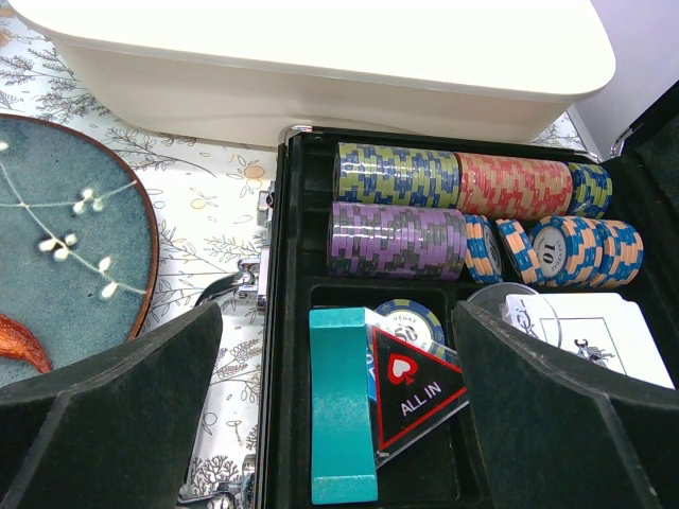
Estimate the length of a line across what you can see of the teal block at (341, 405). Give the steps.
Real size ≈ 2.4 cm
Endpoints: (312, 406), (368, 405)
Apparent size = √((368 - 312)² + (406 - 405)²) = 56 px
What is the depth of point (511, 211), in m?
0.237
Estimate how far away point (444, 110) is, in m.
0.238
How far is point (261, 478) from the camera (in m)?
0.143
